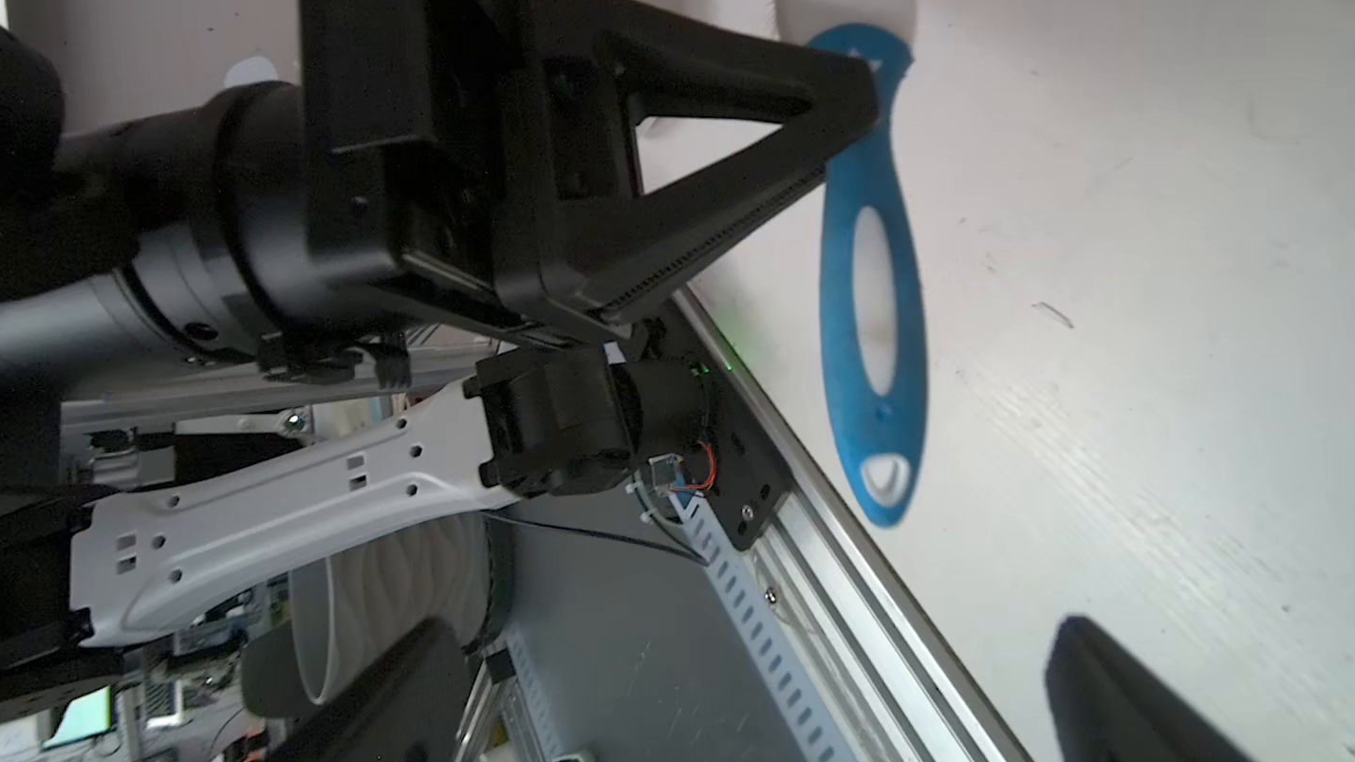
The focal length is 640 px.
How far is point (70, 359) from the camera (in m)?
0.13
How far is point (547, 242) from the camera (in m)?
0.12
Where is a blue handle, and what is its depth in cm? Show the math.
Location: (879, 421)
Endpoints: (821, 278), (918, 272)
Span in the image = √((918 - 821)² + (278 - 272)²) = 97 px
Physical span ≈ 2.1 cm
Depth = focal length × physical span / span in the image = 640 × 2.1 / 97 = 13.9 cm
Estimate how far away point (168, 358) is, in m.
0.14
